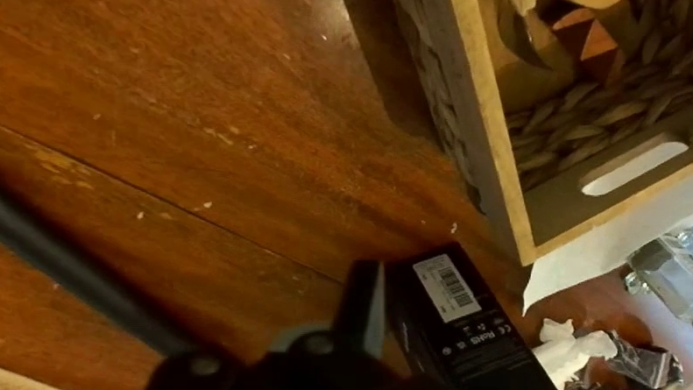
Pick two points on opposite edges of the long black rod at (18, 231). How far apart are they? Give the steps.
True size ≈ 2.4 cm
Endpoints: (7, 247), (33, 212)
Apparent size = √((33 − 7)² + (247 − 212)²) = 44 px
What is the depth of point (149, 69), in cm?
34.6
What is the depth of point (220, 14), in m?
0.344
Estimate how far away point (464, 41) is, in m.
0.268
